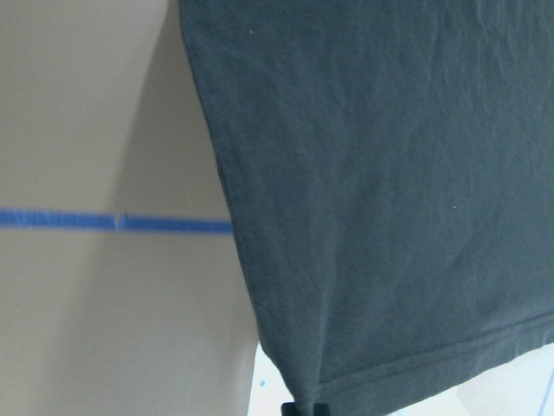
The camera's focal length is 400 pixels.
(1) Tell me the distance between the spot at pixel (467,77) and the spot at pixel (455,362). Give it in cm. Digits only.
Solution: 23.0
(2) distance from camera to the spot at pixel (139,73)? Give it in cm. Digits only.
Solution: 22.8
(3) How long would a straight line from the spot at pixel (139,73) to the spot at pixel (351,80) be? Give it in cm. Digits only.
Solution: 13.6
